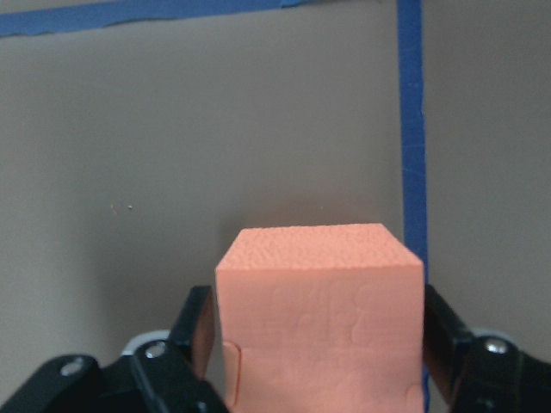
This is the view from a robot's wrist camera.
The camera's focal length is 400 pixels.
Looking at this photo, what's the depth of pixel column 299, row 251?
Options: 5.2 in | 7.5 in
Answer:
5.2 in
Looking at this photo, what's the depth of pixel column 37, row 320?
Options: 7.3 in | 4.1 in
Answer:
7.3 in
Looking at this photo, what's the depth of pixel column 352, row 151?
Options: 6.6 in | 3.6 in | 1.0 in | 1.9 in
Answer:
6.6 in
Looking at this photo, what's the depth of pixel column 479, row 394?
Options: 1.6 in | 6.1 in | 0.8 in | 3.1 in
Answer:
3.1 in
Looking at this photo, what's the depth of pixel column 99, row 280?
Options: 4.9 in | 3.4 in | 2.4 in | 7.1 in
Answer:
7.1 in
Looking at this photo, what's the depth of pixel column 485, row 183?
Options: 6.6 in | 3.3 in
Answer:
6.6 in
